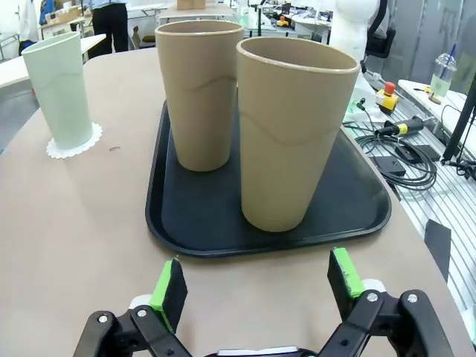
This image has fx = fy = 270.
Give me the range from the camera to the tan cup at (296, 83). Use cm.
14.5 centimeters
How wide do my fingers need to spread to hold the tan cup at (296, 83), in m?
0.072 meters
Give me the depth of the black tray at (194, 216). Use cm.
26.1 centimeters
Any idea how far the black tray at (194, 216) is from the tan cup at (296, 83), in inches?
6.5 inches
